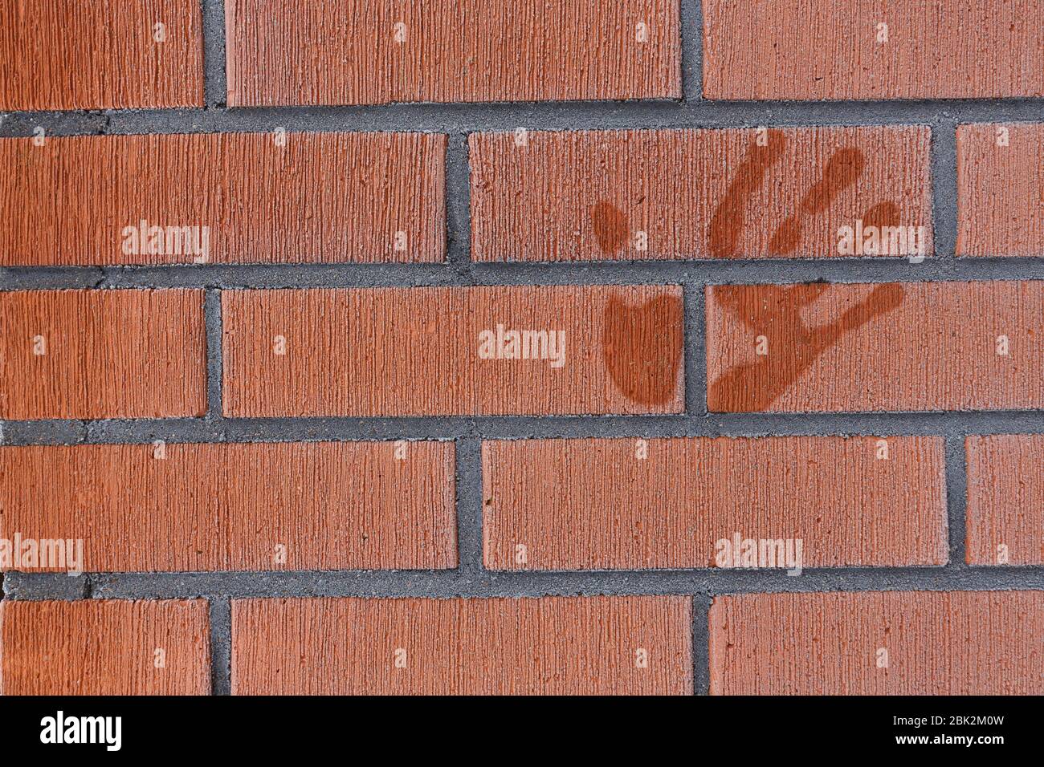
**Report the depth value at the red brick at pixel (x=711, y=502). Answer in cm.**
43.5

